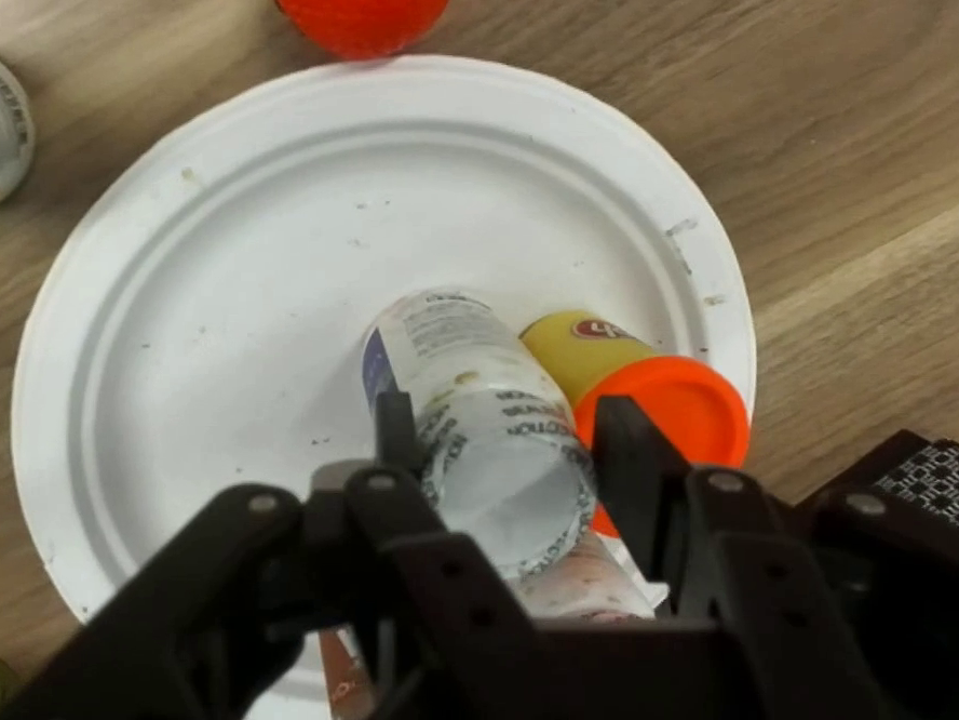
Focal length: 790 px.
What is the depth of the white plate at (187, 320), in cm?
21.3
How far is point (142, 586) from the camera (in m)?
0.100
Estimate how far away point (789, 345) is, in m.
0.264
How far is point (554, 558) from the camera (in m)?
0.166
